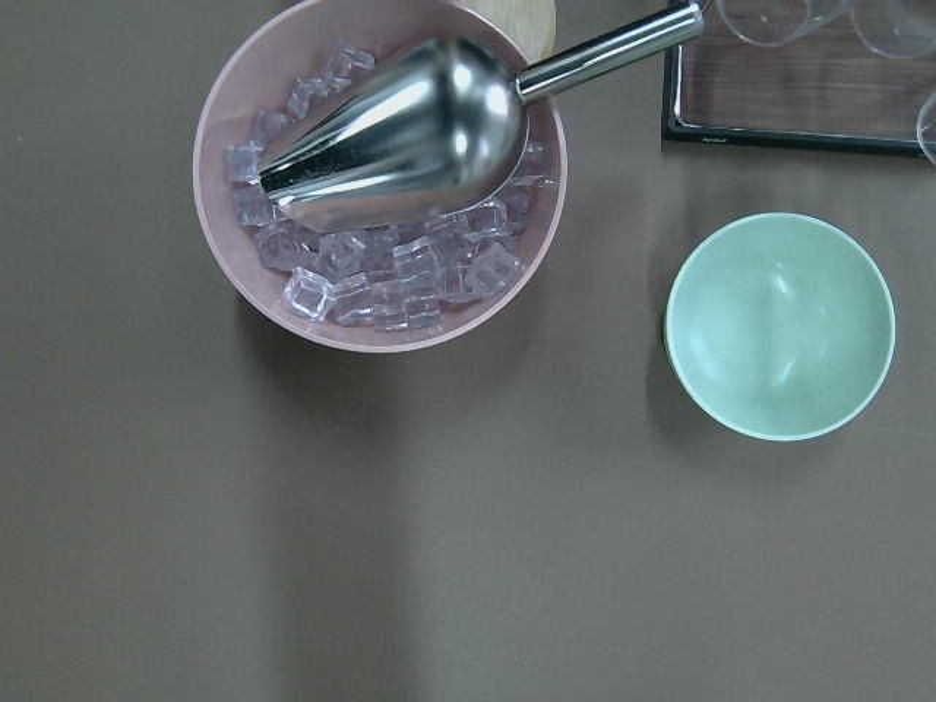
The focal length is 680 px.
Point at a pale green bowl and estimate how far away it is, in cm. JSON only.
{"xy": [781, 307], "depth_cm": 44.4}
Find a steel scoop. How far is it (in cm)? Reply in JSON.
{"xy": [427, 138], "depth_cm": 34.6}
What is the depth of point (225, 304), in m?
0.45
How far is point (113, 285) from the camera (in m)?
0.45
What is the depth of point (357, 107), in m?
0.35
